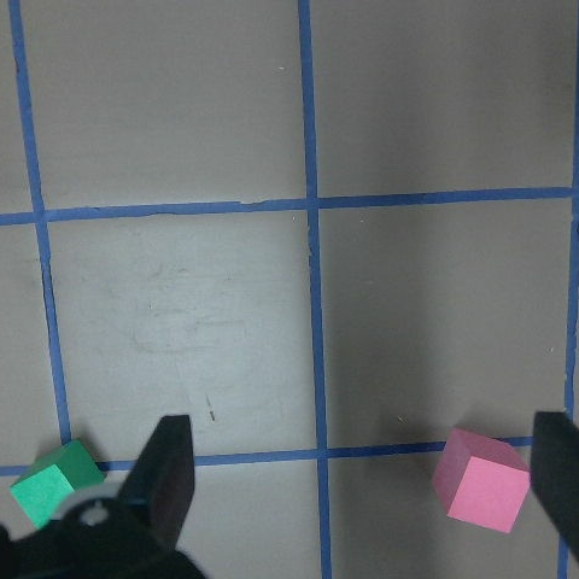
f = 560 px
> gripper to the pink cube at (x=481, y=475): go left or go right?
Should be right.
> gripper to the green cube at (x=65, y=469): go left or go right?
Should be left.
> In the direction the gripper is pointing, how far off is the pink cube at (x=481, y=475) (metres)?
About 0.305 m along the axis.
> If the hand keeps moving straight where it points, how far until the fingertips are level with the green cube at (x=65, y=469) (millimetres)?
305 mm in the pointing direction.
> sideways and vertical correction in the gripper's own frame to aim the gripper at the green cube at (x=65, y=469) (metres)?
The gripper should go 0.246 m to the left and 0.192 m down.
